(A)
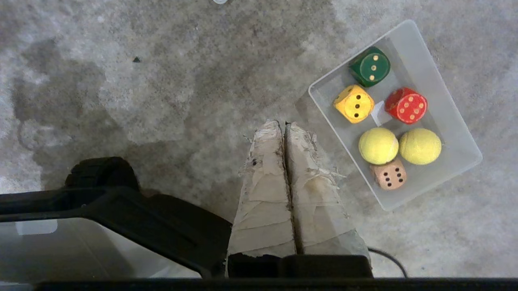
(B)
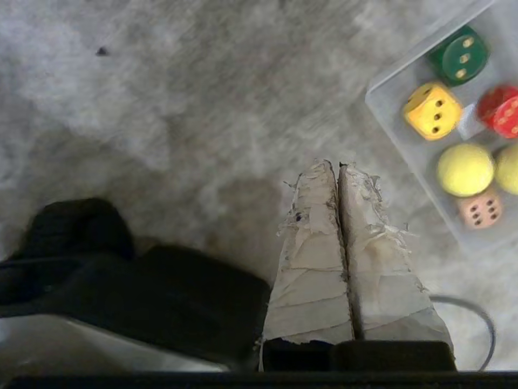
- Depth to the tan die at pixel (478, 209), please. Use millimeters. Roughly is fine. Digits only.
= 438
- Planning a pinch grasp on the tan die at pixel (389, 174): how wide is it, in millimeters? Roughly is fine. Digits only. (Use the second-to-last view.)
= 54
